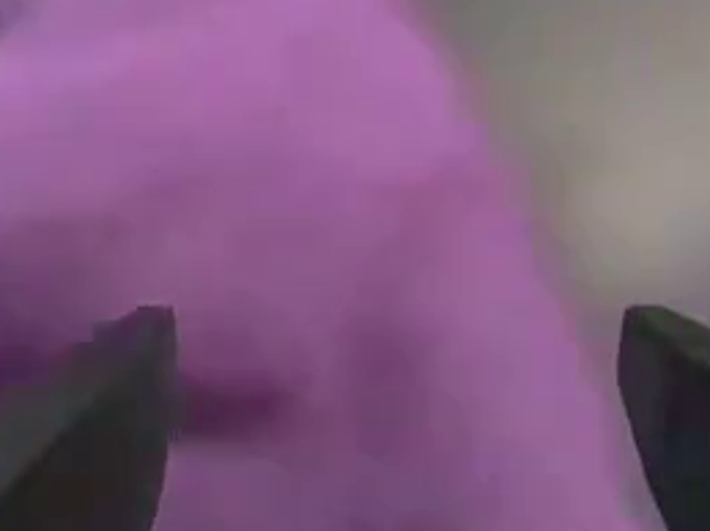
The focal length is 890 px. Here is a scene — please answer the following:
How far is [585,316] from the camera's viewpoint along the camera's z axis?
0.199m

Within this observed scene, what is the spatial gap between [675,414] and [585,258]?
108 mm

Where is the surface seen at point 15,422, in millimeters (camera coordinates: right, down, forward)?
(-29, 13, 75)

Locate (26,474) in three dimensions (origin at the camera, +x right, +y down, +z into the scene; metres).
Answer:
(-0.025, 0.016, 0.068)

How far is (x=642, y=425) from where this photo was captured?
10.2 cm

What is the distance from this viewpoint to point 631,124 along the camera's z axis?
196mm

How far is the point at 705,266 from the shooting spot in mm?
202

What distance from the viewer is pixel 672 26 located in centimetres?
19.5

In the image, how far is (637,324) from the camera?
0.104 meters

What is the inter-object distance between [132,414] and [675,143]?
0.149 metres

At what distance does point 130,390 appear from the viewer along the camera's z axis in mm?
89

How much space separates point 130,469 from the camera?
0.090 metres

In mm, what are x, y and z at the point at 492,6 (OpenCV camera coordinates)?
(29, -56, 189)

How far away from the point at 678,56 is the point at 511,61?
0.038 m

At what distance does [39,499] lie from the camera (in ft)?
0.229
